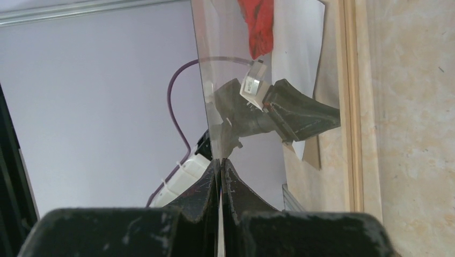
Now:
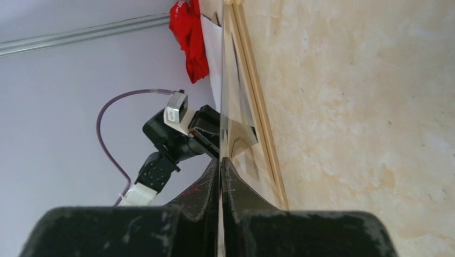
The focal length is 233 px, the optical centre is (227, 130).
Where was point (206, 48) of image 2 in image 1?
[274, 22]
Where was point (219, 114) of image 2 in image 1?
[297, 91]
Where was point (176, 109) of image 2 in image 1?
[256, 80]
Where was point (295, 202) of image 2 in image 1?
[378, 198]
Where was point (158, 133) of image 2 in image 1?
[226, 104]
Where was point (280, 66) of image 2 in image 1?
[405, 40]
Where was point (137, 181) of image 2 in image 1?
[198, 152]
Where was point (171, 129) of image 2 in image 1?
[241, 102]
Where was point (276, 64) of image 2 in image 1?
[398, 38]
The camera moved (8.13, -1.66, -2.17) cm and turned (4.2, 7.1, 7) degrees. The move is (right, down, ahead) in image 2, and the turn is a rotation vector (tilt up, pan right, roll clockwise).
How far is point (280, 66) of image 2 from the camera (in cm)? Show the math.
Same point in image 1: (405, 40)
Lens distortion: small
Corrected for the turn = (405, 40) rotated by (-4.2, -7.1, -7) degrees = (350, 48)
Parallax in x = 350 - 280 = 70 px
Pixels from centre = 350 - 227 = 123 px
Depth = (focal length · move right - pixels from centre · move ahead) / parallax = (233 · 8.13 - 123 · (-2.17)) / 70 = (1894.29 - (-266.91)) / 70 = 2161.2 / 70 = 30.9 cm
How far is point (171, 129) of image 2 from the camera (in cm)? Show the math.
Same point in image 1: (241, 102)
Lens distortion: small
Corrected for the turn = (241, 102) rotated by (-4.2, -7.1, -7) degrees = (210, 119)
Parallax in x = 210 - 171 = 39 px
Pixels from centre = 210 - 227 = -17 px
Depth = (focal length · move right - pixels from centre · move ahead) / parallax = (233 · 8.13 - (-17) · (-2.17)) / 39 = (1894.29 - 36.89) / 39 = 1857.4 / 39 = 47.6 cm
